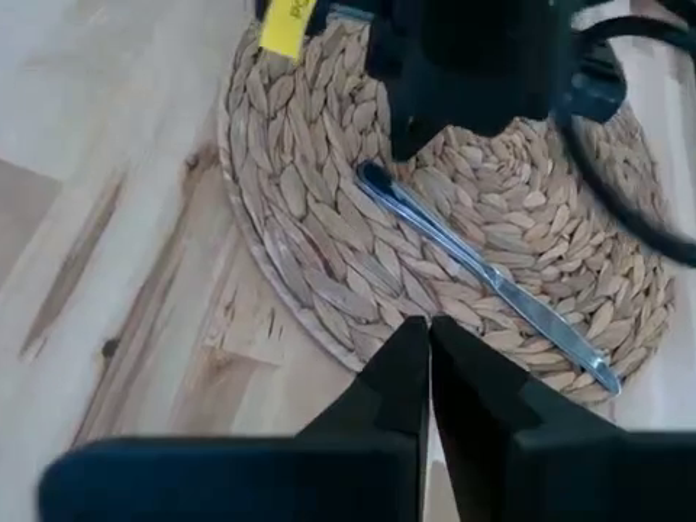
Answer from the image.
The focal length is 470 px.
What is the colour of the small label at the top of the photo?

The label is yellow.

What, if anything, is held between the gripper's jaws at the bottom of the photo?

The gripper does not appear to be holding anything.

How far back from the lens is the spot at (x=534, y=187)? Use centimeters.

32.7

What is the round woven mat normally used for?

It is normally used to protect a table surface beneath dishes and tableware.

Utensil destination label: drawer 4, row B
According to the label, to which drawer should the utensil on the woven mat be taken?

Drawer 4

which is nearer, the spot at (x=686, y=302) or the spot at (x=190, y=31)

spot at (x=190, y=31)

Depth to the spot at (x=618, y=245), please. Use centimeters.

33.9

